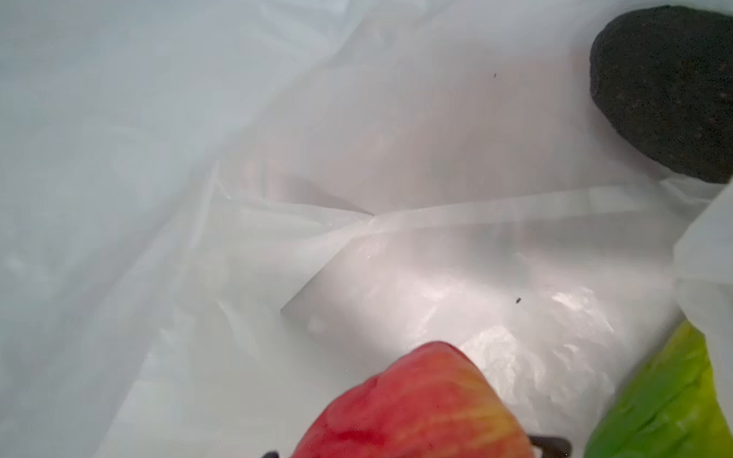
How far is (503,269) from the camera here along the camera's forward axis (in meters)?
0.202

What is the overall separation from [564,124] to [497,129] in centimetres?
3.5

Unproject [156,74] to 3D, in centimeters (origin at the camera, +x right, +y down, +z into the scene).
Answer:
(-17.3, -11.9, 34.0)

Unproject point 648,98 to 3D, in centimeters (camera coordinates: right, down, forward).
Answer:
(12.3, -5.3, 15.2)

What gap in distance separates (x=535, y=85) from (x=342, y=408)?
191mm

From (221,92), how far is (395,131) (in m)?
0.153

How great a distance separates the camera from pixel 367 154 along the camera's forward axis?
0.244 meters

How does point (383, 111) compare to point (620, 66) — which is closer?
point (620, 66)

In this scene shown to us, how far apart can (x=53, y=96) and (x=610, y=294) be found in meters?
0.507

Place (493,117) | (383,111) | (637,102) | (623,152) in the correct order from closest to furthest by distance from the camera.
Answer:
(637,102) < (623,152) < (493,117) < (383,111)

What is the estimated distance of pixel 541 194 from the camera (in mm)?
196

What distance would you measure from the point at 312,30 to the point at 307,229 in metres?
0.128

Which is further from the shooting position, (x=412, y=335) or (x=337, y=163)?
(x=337, y=163)

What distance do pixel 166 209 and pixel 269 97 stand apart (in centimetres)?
13.0

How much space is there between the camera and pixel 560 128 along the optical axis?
7.61 inches

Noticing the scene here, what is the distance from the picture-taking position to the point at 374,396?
0.262 feet

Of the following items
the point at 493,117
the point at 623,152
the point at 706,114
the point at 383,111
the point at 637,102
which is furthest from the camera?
the point at 383,111

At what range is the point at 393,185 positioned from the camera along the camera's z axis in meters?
0.235

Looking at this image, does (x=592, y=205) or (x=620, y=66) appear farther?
(x=592, y=205)

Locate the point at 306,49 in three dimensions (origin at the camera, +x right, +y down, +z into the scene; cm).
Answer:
(-3.9, -11.5, 27.0)

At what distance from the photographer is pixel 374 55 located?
0.246 metres

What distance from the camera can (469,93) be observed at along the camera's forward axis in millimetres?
217

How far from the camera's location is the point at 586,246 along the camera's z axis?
184mm
